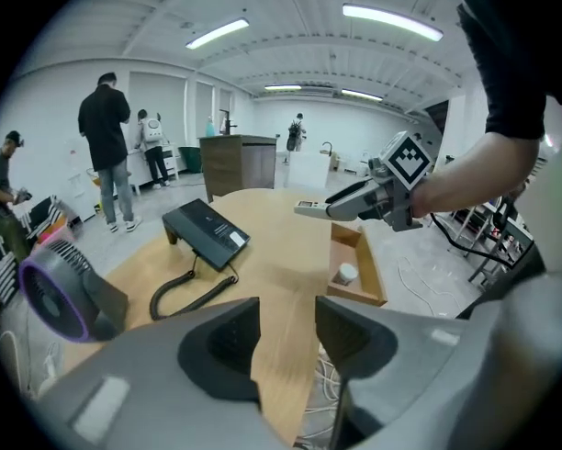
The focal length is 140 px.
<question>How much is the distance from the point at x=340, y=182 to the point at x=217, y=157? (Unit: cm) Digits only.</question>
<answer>295</answer>
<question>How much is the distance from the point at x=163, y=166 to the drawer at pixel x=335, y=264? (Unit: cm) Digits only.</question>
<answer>326</answer>
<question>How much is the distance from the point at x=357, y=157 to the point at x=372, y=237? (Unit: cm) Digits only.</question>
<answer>447</answer>
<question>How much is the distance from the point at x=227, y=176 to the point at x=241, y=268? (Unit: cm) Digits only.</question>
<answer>109</answer>
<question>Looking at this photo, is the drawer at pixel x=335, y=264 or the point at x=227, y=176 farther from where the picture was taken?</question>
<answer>point at x=227, y=176</answer>
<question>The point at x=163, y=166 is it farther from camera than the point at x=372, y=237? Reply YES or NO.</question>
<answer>YES</answer>
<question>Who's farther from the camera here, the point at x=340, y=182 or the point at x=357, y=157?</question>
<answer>point at x=357, y=157</answer>
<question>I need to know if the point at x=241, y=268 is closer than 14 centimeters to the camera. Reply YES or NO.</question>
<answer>NO</answer>
